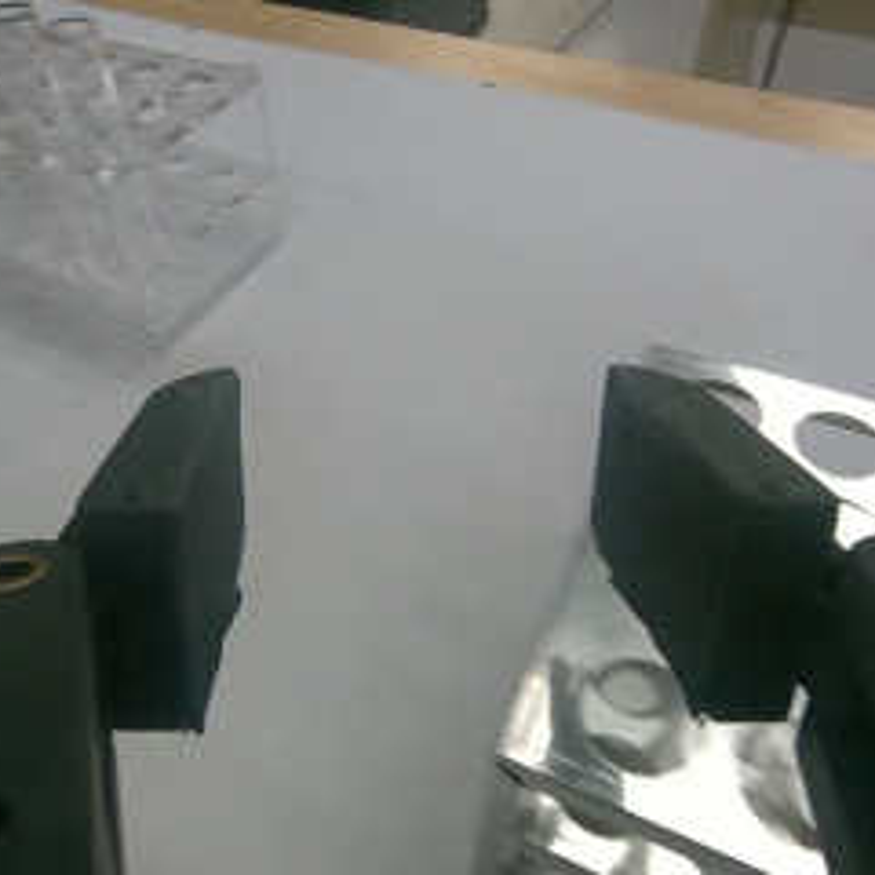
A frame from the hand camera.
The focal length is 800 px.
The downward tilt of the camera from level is 48 deg.
